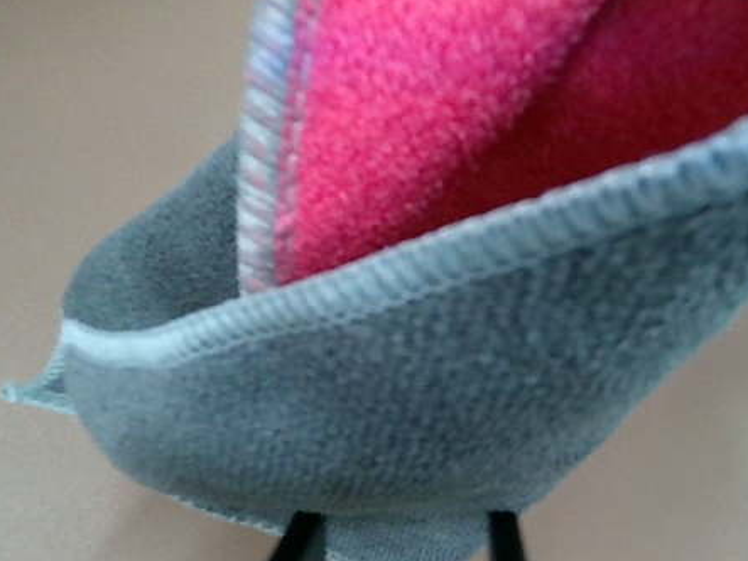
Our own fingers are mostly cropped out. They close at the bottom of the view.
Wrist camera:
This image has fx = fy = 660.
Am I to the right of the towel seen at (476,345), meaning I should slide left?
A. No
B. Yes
A
